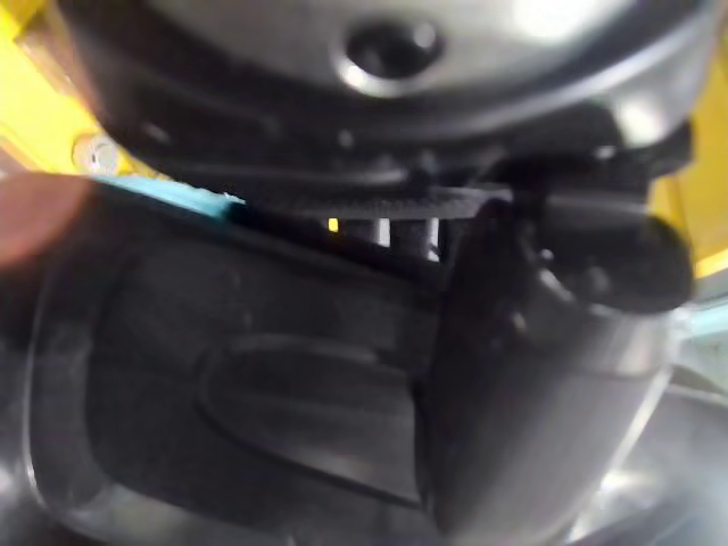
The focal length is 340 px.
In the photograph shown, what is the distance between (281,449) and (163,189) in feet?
0.203

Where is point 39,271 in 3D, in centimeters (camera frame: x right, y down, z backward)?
(-7.1, -0.4, -6.9)

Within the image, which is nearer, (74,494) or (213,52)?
(213,52)

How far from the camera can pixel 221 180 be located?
5.6 centimetres

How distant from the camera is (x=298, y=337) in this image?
73 millimetres

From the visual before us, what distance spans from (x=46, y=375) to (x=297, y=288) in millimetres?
54

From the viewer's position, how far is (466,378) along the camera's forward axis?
0.189 ft

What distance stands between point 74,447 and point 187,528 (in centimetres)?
2.8

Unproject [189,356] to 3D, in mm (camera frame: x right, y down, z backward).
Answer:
(-41, 14, -73)

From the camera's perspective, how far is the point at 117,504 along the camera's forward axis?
2.67 inches

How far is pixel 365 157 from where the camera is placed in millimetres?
50

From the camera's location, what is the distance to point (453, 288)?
60 mm

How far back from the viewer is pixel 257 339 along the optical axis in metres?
0.072

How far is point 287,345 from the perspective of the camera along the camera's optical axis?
0.073 metres

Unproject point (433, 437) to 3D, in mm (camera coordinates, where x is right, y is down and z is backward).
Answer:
(11, 29, -67)

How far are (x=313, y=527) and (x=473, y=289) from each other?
5.9 centimetres

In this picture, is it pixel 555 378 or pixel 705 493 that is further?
pixel 705 493

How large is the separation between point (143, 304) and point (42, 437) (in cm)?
3.2

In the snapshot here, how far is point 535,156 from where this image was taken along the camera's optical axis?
0.160 feet

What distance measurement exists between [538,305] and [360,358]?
4.0 centimetres

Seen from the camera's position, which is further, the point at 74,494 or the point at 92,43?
the point at 74,494
